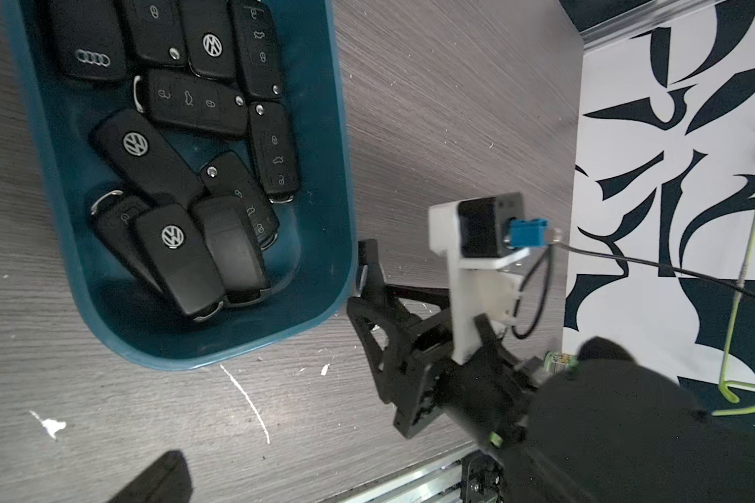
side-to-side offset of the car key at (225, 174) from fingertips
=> Left 7.8 centimetres.
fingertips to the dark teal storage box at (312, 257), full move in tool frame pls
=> Left 2.3 centimetres, down 2.1 centimetres, forward 19.0 centimetres.
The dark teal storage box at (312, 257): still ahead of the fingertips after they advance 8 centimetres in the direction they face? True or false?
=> True.
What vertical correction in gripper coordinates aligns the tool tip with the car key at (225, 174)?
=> Up 4.4 centimetres.
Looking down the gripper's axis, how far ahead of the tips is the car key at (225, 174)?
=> 17.0 centimetres.
